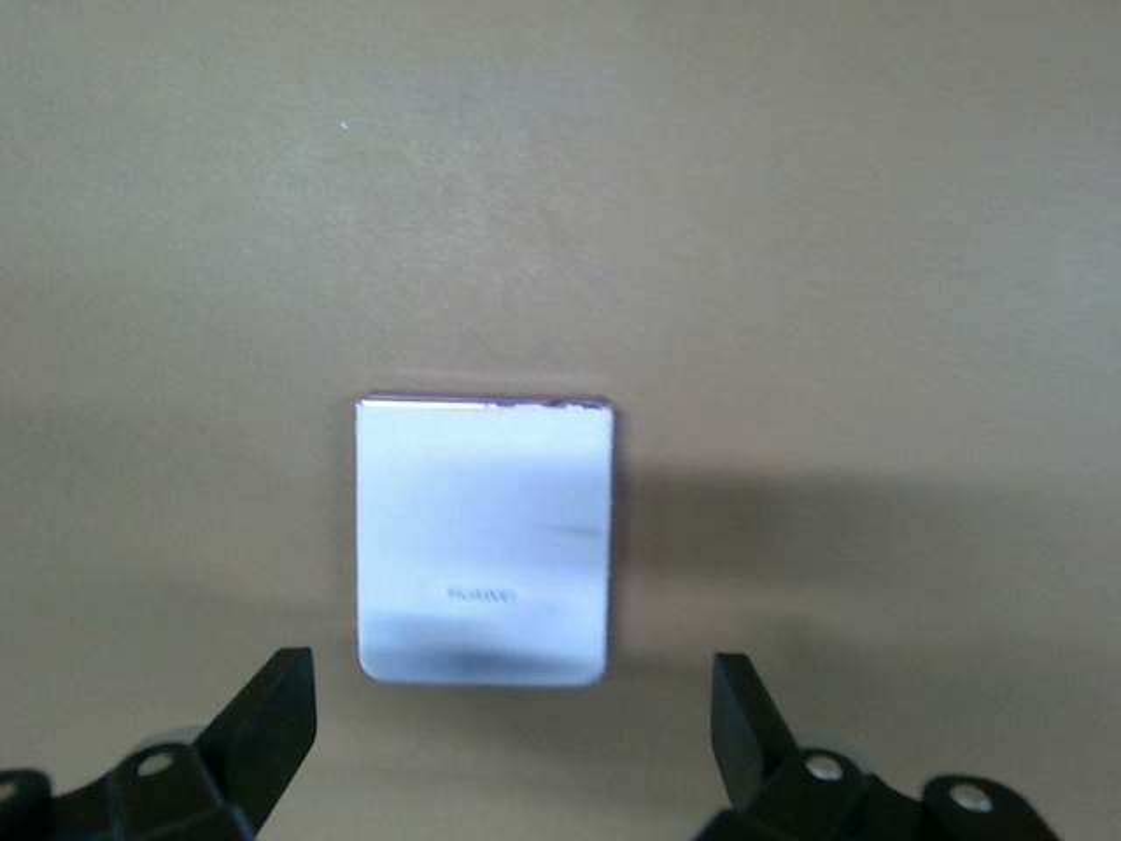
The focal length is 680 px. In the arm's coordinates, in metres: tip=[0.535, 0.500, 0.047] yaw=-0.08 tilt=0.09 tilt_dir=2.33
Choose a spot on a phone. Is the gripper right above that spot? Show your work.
Phone: at (484, 491)
Going straight down, the gripper lands at: (535, 617)
Error right in the image ~ -0.014 m
Error up in the image ~ 0.038 m
Image right, in the arm's axes = (cos(yaw), sin(yaw)) = (cos(-0.08), sin(-0.08)) = (0.997, -0.080)
Image up, in the arm's axes = (-sin(yaw), cos(yaw)) = (0.080, 0.997)
Move = error right * image right + error up * image up = -0.014 * (0.997, -0.080) + 0.038 * (0.080, 0.997) = (-0.011, 0.039) m
Target = tip + move = (0.535, 0.500) + (-0.011, 0.039) = (0.524, 0.539) m
Distance to move = sqrt((-0.011)**2 + 0.039**2) = 0.041 m
Lined up (within 0.02 m)? 0.041 >= 0.02, so no
